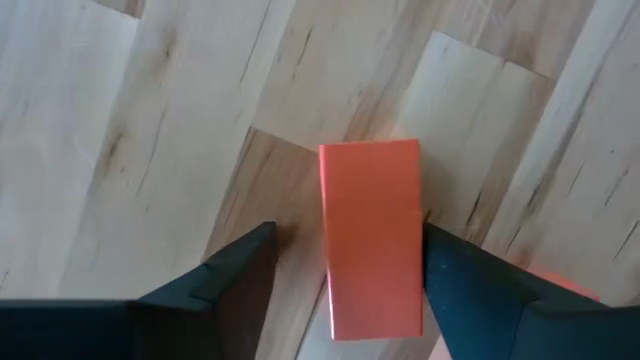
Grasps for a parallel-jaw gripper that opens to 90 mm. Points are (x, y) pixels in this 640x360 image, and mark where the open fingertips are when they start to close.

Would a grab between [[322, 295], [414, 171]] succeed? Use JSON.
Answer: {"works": false, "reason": "too_narrow"}

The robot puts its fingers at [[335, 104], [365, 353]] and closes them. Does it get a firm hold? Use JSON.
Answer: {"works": true}

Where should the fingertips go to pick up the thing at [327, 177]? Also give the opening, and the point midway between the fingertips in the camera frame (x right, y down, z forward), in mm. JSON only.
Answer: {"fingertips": [[289, 239], [445, 230]], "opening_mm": 50, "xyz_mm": [14, 16, 103]}

